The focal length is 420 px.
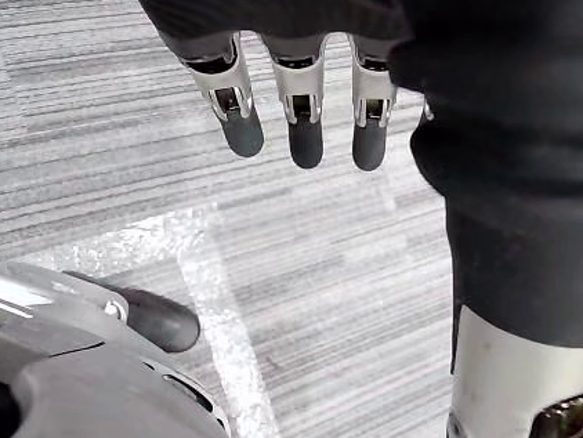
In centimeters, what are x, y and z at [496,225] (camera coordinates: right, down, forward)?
(3.2, 0.1, 6.2)

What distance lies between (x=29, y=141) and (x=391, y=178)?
479mm

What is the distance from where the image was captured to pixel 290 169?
622 millimetres

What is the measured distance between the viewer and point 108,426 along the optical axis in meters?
0.179

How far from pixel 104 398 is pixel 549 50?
21.3 centimetres

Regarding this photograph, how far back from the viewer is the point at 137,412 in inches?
7.92

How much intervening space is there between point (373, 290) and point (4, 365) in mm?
493

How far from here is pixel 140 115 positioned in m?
0.599

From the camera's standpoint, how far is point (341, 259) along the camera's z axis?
2.026 feet

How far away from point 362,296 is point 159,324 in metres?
0.280

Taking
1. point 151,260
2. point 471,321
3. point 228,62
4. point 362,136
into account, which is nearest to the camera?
point 471,321

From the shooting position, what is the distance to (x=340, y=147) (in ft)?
2.104

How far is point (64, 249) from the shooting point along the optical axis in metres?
0.561

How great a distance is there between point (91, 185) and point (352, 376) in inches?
17.11

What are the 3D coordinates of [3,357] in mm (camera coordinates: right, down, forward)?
(-128, 63, 202)

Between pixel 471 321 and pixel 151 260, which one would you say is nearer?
pixel 471 321

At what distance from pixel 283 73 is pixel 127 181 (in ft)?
1.550

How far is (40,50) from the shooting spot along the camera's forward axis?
59.2 centimetres

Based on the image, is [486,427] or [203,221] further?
[203,221]

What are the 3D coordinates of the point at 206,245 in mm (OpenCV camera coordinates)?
(-112, 37, 587)

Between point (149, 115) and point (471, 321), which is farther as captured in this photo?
point (149, 115)

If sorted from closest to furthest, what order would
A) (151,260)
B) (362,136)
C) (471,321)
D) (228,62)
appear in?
(471,321)
(228,62)
(362,136)
(151,260)

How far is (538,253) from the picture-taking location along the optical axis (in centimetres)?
6.0
